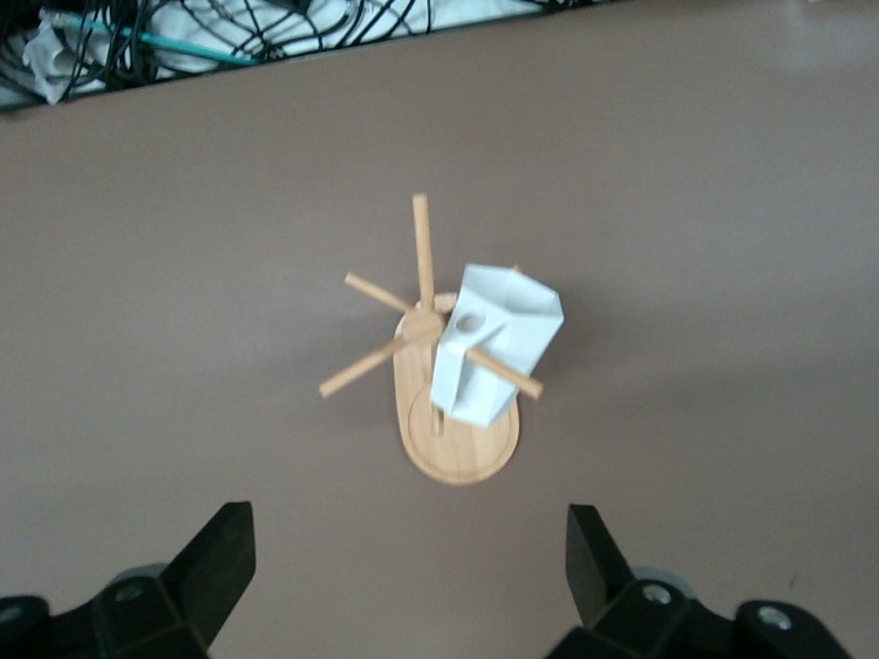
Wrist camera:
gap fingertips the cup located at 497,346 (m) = 0.219
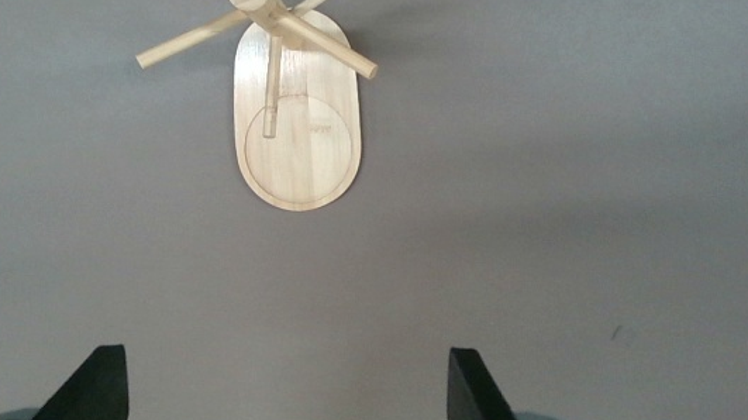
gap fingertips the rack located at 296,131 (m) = 0.447
